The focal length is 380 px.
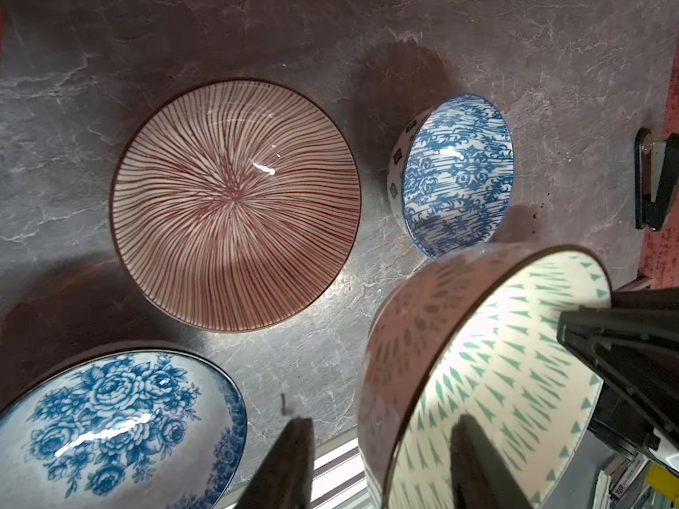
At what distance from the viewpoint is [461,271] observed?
0.119 metres

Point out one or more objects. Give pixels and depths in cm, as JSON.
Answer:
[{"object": "striped bowl", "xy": [235, 202], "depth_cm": 22.6}]

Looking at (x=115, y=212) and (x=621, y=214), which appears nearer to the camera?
(x=115, y=212)

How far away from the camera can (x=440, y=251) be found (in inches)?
11.32

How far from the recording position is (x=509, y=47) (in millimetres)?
335

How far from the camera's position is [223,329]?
193 millimetres

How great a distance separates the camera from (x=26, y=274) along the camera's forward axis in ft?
0.702

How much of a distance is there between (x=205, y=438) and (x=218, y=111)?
0.604 feet

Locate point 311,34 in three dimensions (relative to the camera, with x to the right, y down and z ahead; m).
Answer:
(-0.018, -0.138, 0.247)

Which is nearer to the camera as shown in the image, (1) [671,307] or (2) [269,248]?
(1) [671,307]

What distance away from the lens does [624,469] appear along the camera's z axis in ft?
2.383

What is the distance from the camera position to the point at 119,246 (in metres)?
0.169

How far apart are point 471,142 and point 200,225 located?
21.9cm

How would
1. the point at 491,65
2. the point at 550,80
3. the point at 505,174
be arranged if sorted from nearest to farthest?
the point at 505,174, the point at 491,65, the point at 550,80

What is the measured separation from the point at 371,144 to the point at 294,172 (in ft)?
0.293

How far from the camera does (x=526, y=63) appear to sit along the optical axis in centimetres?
35.1

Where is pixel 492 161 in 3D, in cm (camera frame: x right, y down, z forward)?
(12.9, -7.4, 30.3)

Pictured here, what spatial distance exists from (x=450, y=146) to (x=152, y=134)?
0.228 m
